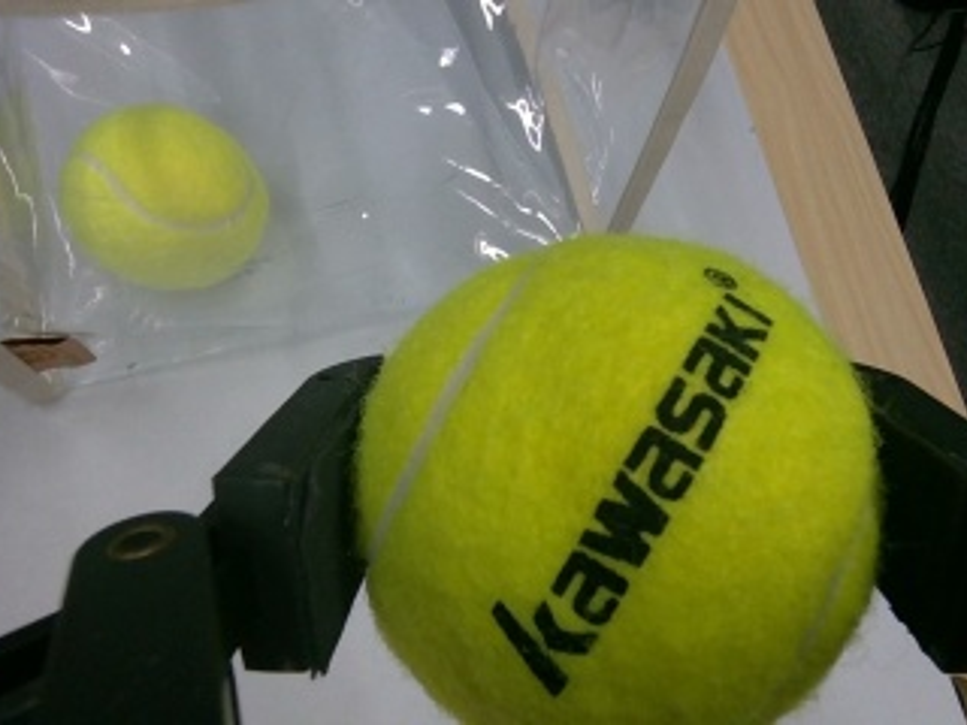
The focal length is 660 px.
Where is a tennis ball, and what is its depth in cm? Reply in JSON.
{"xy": [620, 505], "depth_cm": 6.3}
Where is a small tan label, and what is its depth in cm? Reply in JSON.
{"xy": [49, 354], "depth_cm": 21.7}
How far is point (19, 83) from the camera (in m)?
0.27
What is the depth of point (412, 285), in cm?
30.1
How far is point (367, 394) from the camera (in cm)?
8.7
